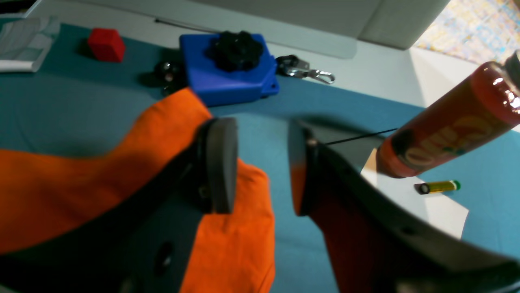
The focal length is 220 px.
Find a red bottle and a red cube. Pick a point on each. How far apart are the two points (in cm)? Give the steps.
Red bottle: pixel (451, 130), depth ~ 21.4 cm
Red cube: pixel (107, 44), depth ~ 30.0 cm
Gap in the image plane ~ 41.3 cm
Depth gap = 30.0 - 21.4 = 8.6 cm
Distance = sqrt(gap in the image plane**2 + depth gap**2) = sqrt(41.3**2 + 8.6**2) = 42.2 cm
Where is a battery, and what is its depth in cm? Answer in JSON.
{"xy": [438, 186], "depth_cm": 29.0}
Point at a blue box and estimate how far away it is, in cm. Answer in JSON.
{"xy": [227, 69], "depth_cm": 29.0}
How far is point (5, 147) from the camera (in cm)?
24.1
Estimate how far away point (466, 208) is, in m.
0.294
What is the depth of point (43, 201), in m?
0.196
